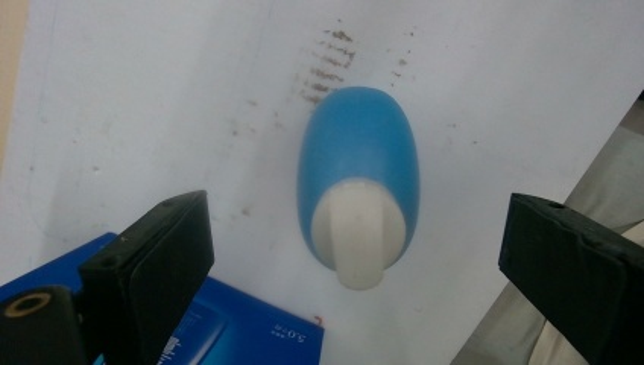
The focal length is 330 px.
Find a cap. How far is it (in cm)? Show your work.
Pixel: (359, 241)
Endpoints: (324, 196), (390, 262)
Size in pixels = √((390 - 324)² + (262 - 196)²) = 93 px
Real size ≈ 3.2 cm
Distance from the camera = focal length × real size / size in pixels = 330 × 3.2 / 93 = 11.4 cm
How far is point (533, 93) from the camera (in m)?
0.270
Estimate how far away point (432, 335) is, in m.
0.337
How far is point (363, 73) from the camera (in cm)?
27.8
